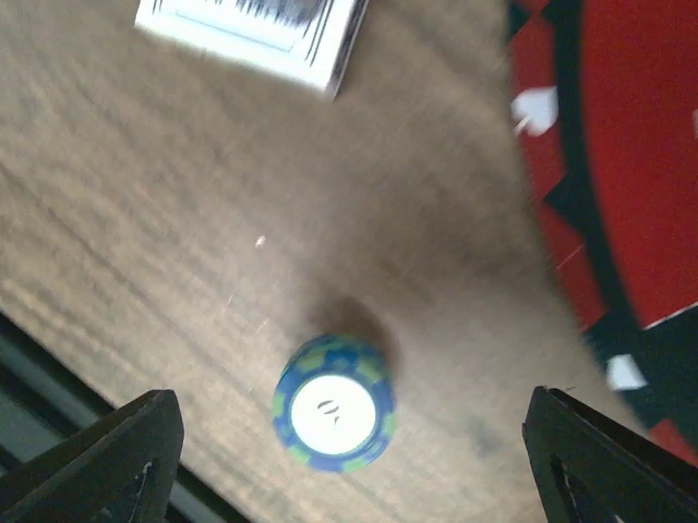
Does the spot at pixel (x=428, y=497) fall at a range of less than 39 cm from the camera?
yes
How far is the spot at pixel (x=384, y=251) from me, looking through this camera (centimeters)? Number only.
15.1
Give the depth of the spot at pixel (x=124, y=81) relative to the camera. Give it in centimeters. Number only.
15.3
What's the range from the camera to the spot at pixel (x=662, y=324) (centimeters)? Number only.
14.2
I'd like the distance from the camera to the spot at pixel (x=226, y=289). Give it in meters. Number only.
0.159
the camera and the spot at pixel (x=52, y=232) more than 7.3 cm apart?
yes
